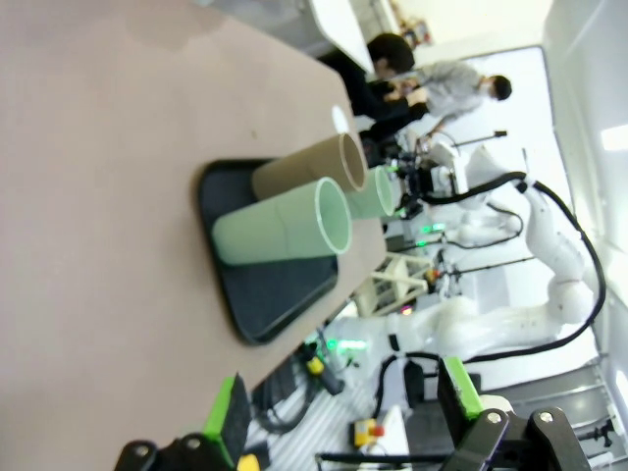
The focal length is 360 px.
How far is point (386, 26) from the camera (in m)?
3.158
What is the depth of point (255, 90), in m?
0.594
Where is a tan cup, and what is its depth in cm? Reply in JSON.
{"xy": [337, 157], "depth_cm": 46.7}
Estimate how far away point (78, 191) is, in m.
0.286
